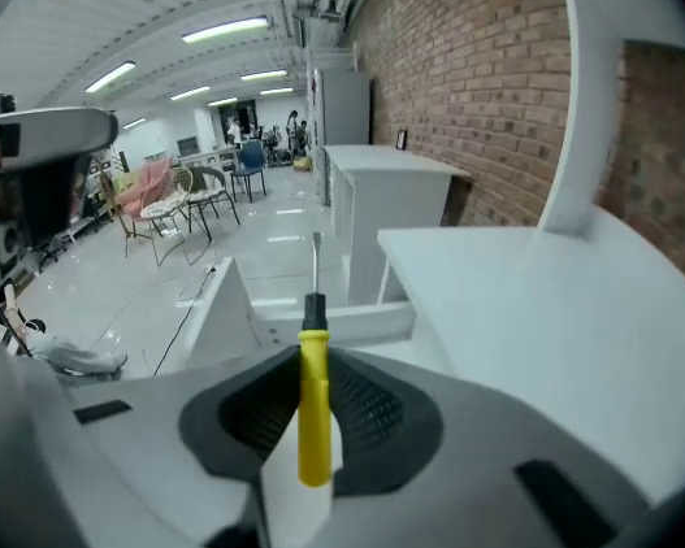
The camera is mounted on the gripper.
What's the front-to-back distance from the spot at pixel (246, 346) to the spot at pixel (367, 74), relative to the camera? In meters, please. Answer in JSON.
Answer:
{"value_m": 1.18}
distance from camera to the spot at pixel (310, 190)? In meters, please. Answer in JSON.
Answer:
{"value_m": 2.85}
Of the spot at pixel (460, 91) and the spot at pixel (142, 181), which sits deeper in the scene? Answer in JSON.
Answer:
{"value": "spot at pixel (142, 181)"}
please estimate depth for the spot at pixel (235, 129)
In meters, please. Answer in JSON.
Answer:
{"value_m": 3.65}
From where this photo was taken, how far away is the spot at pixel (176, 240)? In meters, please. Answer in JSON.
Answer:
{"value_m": 1.70}
